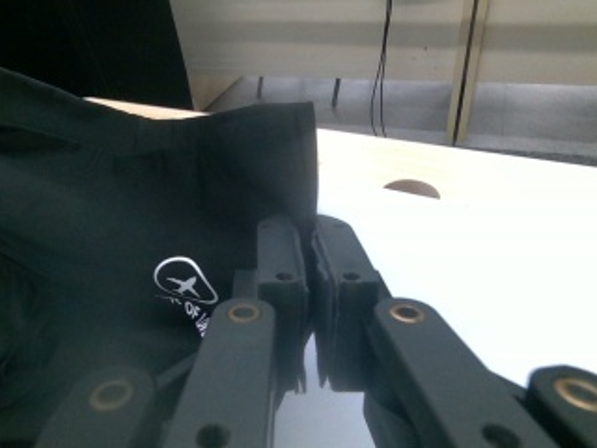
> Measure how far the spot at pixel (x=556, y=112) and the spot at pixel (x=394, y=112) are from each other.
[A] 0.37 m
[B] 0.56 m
B
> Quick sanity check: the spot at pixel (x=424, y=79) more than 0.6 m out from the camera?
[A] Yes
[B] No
A
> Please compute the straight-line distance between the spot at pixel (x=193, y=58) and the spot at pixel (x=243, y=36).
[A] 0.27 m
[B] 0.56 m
A
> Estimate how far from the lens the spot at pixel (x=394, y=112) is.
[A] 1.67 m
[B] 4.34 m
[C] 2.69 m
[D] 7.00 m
A
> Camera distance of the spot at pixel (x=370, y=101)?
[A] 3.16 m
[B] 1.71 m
B
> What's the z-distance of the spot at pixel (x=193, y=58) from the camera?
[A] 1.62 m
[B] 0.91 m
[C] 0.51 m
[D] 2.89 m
A
